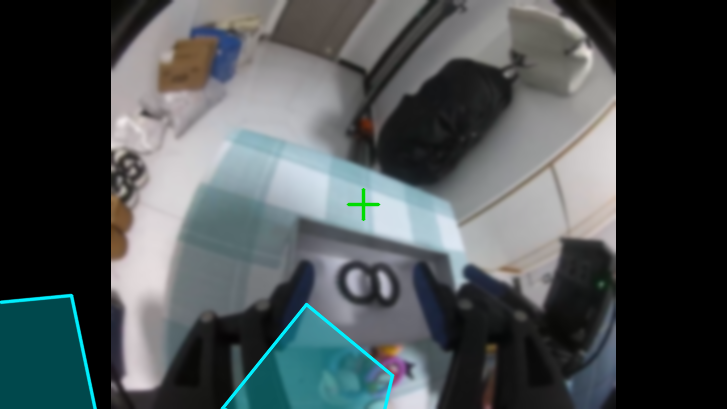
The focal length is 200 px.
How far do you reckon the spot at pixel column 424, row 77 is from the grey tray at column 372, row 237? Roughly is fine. about 938 mm
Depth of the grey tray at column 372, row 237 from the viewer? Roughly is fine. about 184 mm
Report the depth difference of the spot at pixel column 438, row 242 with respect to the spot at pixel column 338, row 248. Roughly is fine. about 132 mm
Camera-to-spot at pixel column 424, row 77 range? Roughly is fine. about 799 mm
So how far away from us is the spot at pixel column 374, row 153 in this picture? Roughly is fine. about 1014 mm
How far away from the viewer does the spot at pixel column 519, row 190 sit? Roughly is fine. about 378 mm
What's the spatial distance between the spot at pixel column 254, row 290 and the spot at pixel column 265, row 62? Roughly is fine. about 1762 mm
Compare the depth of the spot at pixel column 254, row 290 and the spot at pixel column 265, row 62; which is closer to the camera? the spot at pixel column 254, row 290
